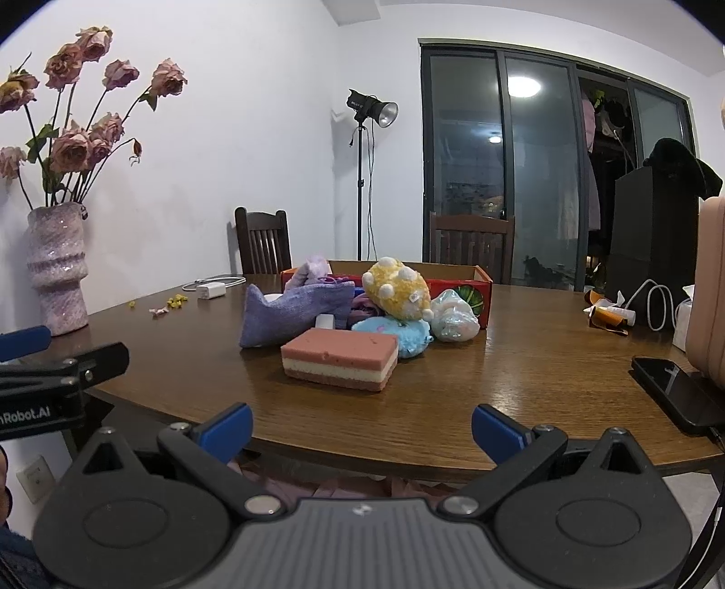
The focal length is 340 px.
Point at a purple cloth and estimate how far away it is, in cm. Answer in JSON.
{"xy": [295, 313], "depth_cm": 36.5}
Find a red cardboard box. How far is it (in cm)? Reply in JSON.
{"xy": [480, 290], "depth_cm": 45.7}
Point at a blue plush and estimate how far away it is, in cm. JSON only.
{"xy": [394, 335], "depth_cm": 33.7}
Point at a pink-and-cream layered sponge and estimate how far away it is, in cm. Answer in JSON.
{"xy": [340, 358], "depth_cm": 29.1}
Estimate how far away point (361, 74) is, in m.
1.851
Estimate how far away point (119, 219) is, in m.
0.625
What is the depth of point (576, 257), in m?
2.001
